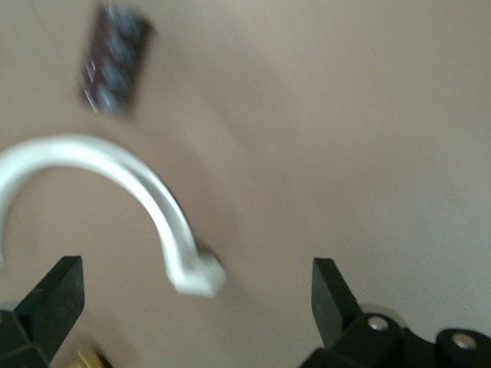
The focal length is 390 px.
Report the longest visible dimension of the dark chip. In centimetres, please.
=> 6.3 cm
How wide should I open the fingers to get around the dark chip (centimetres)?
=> 3.4 cm
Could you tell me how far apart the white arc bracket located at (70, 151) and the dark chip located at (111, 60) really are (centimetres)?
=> 7.3 cm
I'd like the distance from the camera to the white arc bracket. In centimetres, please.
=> 25.8 cm
